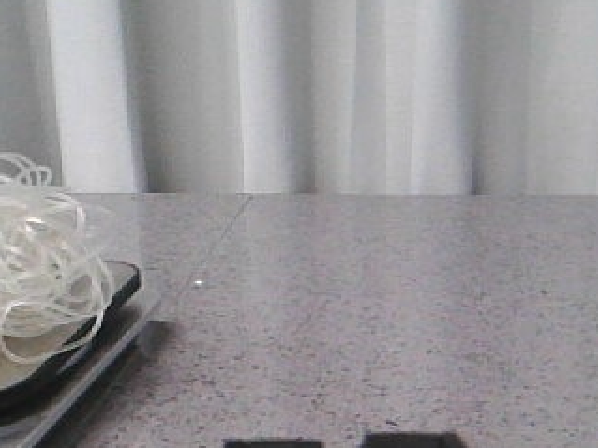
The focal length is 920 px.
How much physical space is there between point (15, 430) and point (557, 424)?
0.21 m

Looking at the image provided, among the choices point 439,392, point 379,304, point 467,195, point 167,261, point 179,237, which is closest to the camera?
point 439,392

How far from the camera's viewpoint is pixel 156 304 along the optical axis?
17.81 inches

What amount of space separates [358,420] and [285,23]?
15.92 inches

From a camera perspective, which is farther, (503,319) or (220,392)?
(503,319)

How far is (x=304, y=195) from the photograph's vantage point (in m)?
0.73

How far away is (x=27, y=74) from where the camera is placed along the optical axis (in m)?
0.78

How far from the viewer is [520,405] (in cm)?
38.1

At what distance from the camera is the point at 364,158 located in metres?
0.73

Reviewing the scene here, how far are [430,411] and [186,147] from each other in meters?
0.43

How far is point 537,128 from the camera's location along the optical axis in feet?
2.33

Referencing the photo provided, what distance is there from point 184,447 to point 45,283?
8.4 cm

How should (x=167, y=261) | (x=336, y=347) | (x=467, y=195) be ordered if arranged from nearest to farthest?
(x=336, y=347)
(x=167, y=261)
(x=467, y=195)

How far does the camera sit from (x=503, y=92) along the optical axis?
2.305ft

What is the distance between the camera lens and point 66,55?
28.88 inches

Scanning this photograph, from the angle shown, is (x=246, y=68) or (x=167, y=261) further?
(x=246, y=68)

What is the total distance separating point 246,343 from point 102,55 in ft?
1.16

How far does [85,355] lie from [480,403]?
16.6cm

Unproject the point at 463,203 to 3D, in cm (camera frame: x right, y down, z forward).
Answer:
(12.3, -1.5, 68.8)

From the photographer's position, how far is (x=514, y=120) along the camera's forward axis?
2.329 feet

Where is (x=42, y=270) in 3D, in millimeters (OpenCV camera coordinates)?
(-100, 18, 362)

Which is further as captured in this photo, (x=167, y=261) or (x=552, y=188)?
(x=552, y=188)

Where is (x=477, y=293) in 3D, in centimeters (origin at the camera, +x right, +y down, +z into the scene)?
(9.8, 3.8, 50.7)
